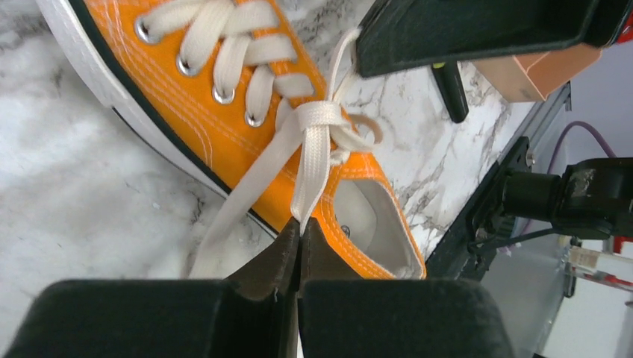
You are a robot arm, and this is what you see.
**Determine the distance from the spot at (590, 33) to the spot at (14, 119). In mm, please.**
Close to 217 mm.

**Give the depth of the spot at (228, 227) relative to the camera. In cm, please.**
Close to 16.0 cm.

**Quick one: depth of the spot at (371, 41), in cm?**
About 11.4 cm from the camera.

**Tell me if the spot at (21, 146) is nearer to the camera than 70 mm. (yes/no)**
no

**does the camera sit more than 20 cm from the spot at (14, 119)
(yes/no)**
no

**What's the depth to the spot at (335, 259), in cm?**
Approximately 9.3 cm.

